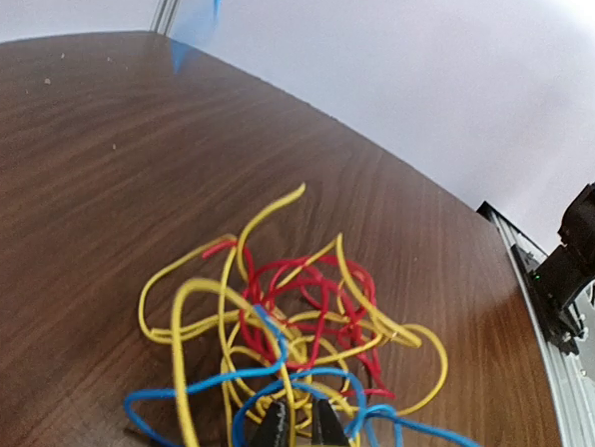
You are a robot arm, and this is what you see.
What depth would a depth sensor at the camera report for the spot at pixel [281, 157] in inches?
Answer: Around 12in
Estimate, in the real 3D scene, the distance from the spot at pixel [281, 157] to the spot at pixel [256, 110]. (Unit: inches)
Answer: Around 4in
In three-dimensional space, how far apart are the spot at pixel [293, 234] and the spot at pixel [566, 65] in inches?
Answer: Around 21in
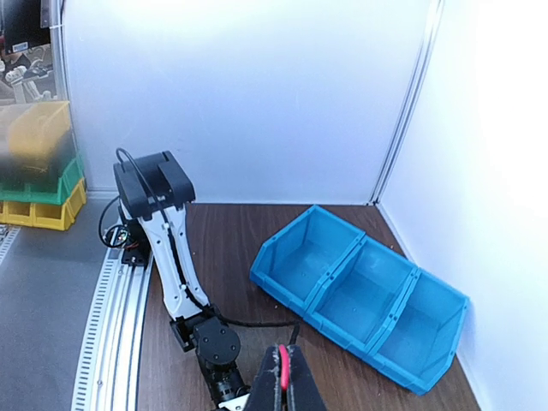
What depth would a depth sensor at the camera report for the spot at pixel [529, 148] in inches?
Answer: Around 17in
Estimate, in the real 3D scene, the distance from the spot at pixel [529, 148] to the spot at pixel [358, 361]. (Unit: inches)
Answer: Around 22in
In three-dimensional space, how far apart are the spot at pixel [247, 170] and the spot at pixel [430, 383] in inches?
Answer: Around 29in
